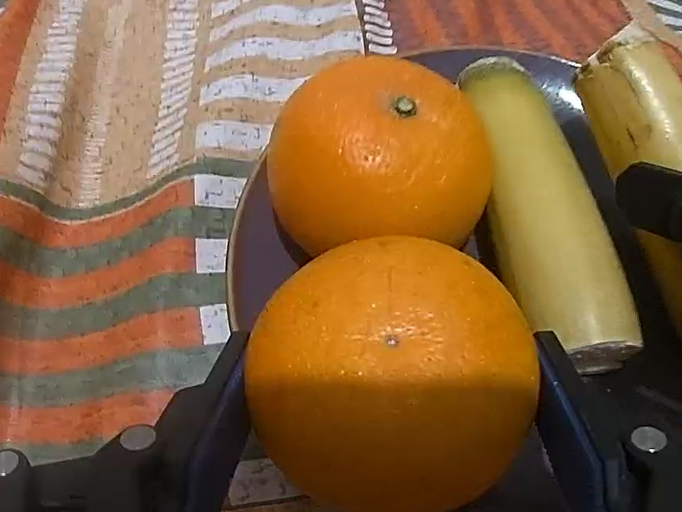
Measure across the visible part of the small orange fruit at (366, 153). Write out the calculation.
True span: about 6.3 cm
Endpoints: (266, 160), (488, 145)
Span in pixels = sqrt((488 - 266)^2 + (160 - 145)^2) = 223 px
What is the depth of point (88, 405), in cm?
12.4
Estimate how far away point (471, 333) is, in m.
0.09
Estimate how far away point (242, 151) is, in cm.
17.4
